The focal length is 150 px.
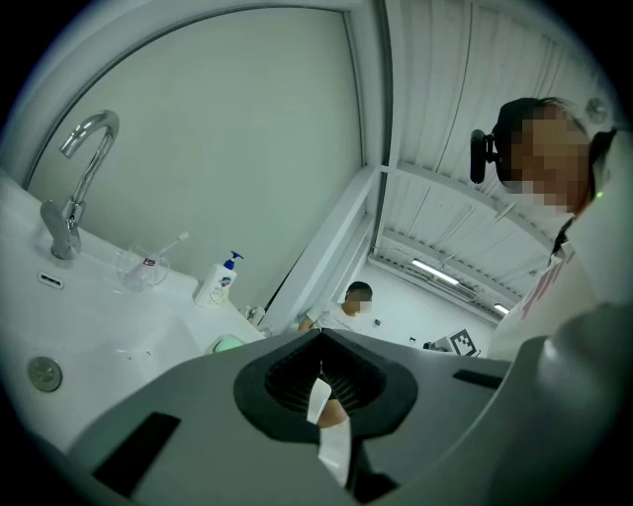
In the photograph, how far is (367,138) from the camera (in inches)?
53.61

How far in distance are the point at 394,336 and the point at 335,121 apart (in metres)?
4.660

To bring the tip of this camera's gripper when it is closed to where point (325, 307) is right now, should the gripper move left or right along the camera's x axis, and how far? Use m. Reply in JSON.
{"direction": "right", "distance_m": 0.060}

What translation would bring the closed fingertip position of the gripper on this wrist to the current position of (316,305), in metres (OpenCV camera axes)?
(-0.012, 0.369, 1.083)

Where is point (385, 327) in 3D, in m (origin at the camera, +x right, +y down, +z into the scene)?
(1.883, 2.033, 3.713)

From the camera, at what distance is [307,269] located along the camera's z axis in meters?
1.351

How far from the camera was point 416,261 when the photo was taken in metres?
3.019

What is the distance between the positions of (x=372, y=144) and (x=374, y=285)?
3.668m

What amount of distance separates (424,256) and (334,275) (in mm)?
2177

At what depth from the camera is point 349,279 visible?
3.043m

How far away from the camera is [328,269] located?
214.0cm

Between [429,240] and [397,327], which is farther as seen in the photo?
[397,327]

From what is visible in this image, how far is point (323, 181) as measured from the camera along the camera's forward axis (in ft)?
3.885

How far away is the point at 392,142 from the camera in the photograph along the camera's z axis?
1.343m

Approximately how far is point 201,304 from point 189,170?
47.6 cm

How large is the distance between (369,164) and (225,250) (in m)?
1.880

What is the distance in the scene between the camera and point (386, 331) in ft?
12.036

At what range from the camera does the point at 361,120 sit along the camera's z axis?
1.162m

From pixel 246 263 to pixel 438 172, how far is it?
234.7 cm

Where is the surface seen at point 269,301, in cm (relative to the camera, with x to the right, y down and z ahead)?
(-43.8, 43.1, 129.4)

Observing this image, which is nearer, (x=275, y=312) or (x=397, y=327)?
(x=275, y=312)

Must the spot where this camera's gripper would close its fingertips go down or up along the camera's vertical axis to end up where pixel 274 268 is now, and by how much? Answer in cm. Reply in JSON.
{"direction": "down", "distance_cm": 5.3}

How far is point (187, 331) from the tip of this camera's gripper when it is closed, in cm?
36.1

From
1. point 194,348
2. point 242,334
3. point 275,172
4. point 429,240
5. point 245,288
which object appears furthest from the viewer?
point 429,240

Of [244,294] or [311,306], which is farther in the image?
[311,306]

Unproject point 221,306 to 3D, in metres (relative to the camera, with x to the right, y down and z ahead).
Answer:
(-0.332, 0.180, 0.448)

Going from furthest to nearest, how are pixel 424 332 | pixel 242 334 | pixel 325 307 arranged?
pixel 424 332 → pixel 325 307 → pixel 242 334
